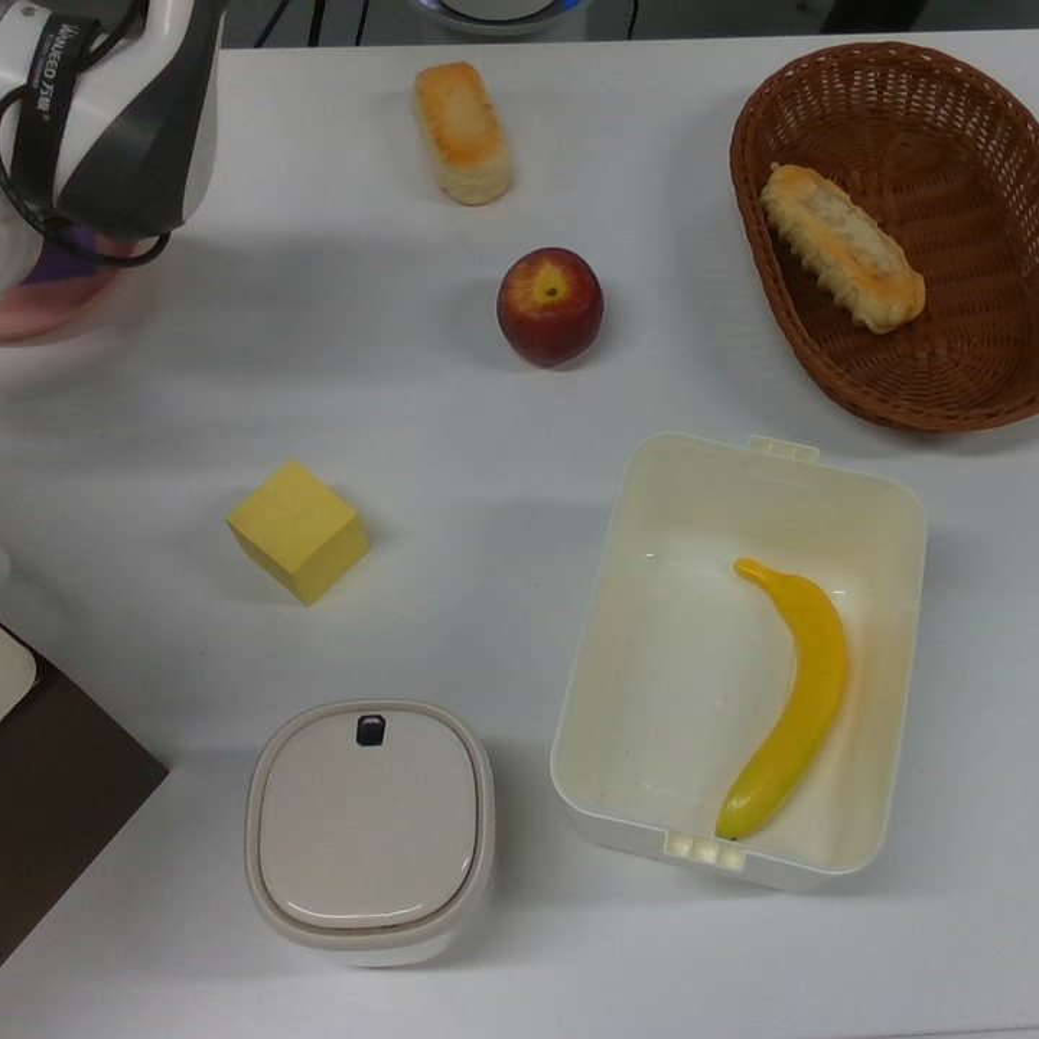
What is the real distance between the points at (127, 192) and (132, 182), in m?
0.007
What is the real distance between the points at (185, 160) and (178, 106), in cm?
2.7
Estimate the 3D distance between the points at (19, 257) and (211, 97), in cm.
15.7
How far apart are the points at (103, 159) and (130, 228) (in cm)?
4.3
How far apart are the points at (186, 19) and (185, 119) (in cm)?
5.1
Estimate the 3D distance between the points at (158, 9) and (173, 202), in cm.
9.6
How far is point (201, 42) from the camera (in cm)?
66.7
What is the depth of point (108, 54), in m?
0.653
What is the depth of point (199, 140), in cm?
67.4
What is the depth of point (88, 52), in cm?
64.9
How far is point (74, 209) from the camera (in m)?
0.675
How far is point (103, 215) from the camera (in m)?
0.673
